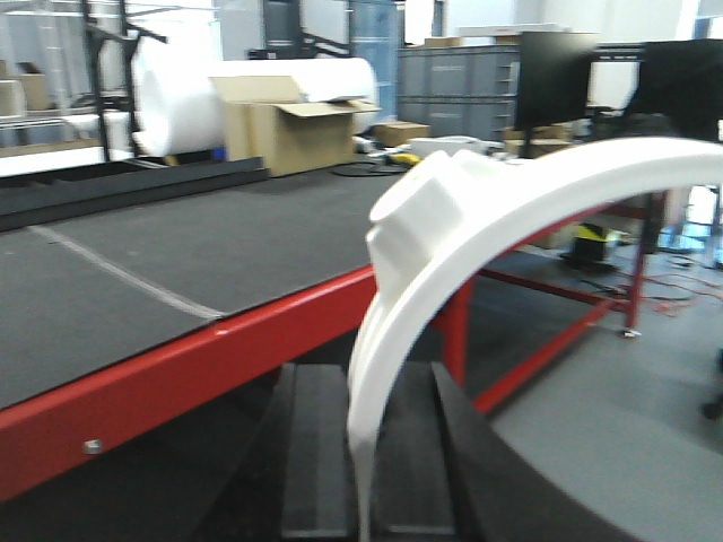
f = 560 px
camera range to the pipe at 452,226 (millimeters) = 99
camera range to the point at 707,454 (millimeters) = 1631
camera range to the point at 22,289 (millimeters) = 1043
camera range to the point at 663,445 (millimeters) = 1681
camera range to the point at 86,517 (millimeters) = 1498
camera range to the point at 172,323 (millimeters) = 890
